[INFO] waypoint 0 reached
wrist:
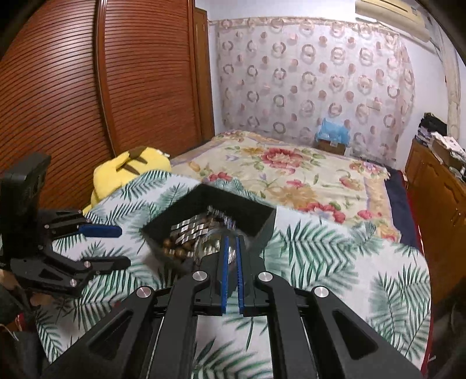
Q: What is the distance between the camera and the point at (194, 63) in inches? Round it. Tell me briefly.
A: The depth at the point at (194, 63) is 40 in.
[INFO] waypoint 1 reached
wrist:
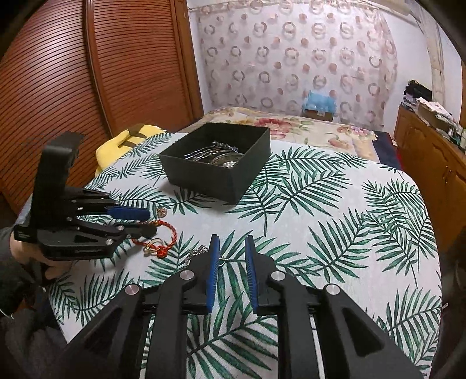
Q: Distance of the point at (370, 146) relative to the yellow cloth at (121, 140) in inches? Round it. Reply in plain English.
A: Straight-line distance, the yellow cloth at (121, 140) to the point at (370, 146): 55 in.
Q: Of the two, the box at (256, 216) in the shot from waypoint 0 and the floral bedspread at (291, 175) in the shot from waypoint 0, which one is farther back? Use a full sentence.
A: Of the box at (256, 216) in the shot from waypoint 0 and the floral bedspread at (291, 175) in the shot from waypoint 0, the one farther from the camera is the floral bedspread.
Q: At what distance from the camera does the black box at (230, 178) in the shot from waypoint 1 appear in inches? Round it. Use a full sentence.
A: The camera sees the black box at (230, 178) in the shot from waypoint 1 at a depth of 8 in.
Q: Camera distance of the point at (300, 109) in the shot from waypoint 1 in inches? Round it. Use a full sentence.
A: The point at (300, 109) in the shot from waypoint 1 lies at roughly 71 in from the camera.
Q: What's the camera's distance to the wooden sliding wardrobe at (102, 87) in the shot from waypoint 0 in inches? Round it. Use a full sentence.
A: Measured from the camera, the wooden sliding wardrobe at (102, 87) in the shot from waypoint 0 is 23 in away.
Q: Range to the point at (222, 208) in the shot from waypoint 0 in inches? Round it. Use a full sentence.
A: Relative to the camera, the point at (222, 208) in the shot from waypoint 0 sits at a depth of 11 in.
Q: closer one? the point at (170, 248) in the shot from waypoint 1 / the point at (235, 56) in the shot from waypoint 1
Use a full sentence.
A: Comparing how far the point at (170, 248) in the shot from waypoint 1 and the point at (235, 56) in the shot from waypoint 1 are from the camera, the nearer is the point at (170, 248) in the shot from waypoint 1.
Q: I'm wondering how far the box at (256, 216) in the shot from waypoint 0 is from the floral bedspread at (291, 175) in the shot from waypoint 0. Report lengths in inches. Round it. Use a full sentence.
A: The distance of the floral bedspread at (291, 175) in the shot from waypoint 0 from the box at (256, 216) in the shot from waypoint 0 is about 31 in.
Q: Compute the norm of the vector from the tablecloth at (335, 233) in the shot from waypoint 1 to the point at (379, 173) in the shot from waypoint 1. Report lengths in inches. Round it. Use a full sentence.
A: The straight-line distance between the tablecloth at (335, 233) in the shot from waypoint 1 and the point at (379, 173) in the shot from waypoint 1 is 7 in.
